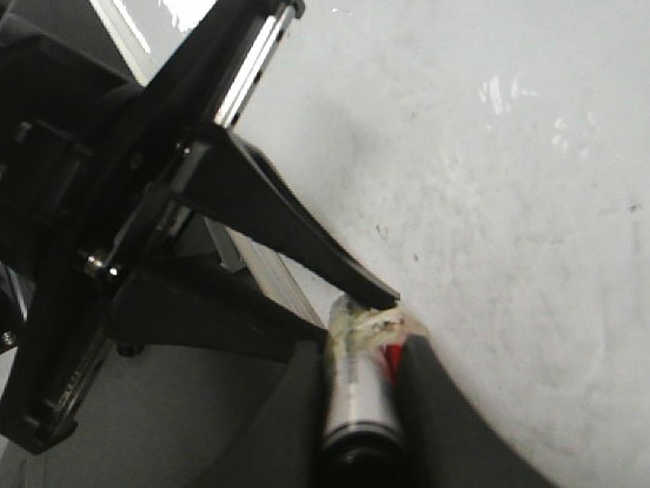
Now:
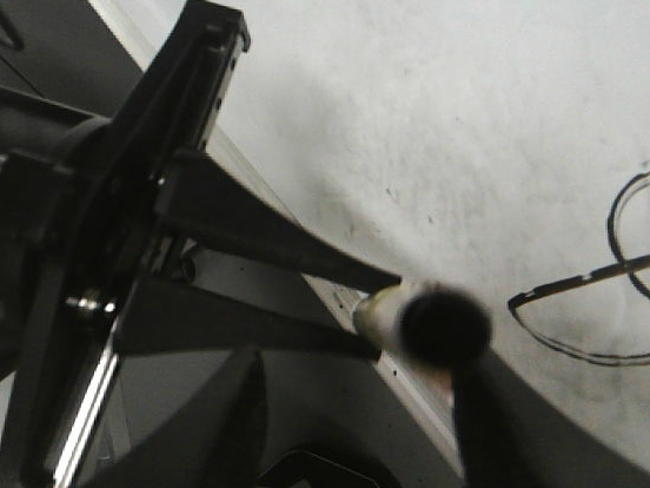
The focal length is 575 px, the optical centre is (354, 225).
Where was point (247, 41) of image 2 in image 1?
moved
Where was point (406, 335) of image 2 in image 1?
moved
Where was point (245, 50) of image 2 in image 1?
moved
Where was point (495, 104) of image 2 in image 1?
[494, 147]
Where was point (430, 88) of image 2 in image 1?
[434, 131]
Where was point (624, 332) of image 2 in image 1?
[601, 379]
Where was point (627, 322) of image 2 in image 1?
[604, 367]
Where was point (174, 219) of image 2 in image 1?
moved
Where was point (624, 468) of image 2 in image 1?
on the gripper
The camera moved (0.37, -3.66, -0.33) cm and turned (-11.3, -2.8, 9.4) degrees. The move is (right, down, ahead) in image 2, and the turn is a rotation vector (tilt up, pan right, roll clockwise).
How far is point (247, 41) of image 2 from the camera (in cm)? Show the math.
Match in image 1: it moved, so can't triangulate
Depth ~ 20.1 cm
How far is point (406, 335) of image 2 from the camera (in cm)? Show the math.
Match in image 1: it moved, so can't triangulate
Depth ~ 10.1 cm
